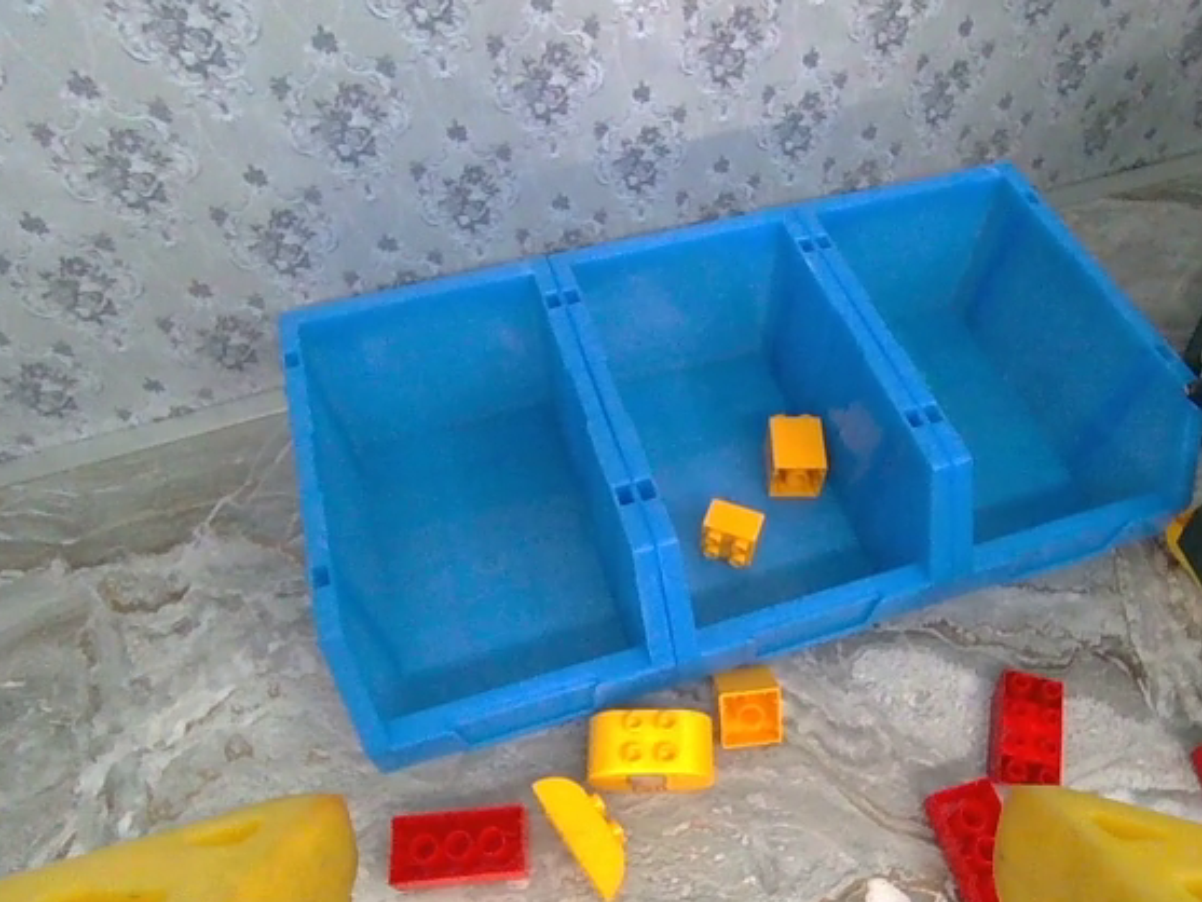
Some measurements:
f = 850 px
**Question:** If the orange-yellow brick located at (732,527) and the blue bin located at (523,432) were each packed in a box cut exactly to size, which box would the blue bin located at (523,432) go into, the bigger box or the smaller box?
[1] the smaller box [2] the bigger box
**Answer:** [2] the bigger box

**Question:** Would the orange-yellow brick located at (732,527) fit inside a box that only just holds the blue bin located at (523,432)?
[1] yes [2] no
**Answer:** [1] yes

